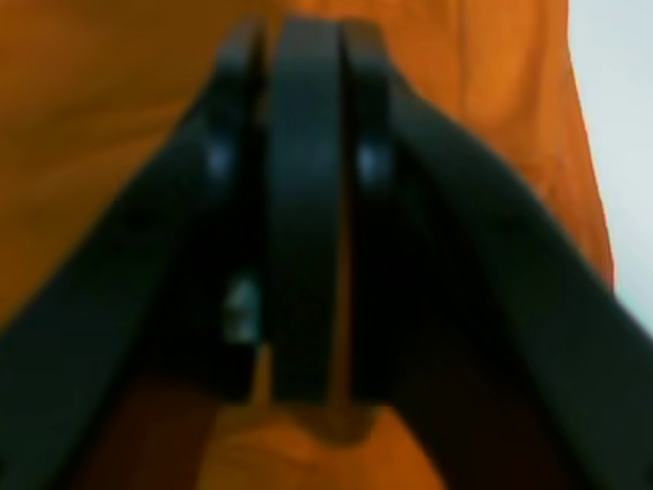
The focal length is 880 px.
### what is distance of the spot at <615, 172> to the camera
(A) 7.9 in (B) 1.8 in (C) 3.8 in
A

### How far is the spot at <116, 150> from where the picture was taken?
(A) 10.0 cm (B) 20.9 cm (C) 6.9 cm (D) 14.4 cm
B

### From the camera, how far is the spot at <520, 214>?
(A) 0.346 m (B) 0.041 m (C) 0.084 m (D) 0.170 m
C

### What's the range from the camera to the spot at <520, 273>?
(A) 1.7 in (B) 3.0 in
B

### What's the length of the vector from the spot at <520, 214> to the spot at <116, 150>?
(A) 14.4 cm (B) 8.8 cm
A

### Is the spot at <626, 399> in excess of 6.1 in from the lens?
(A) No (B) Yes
A

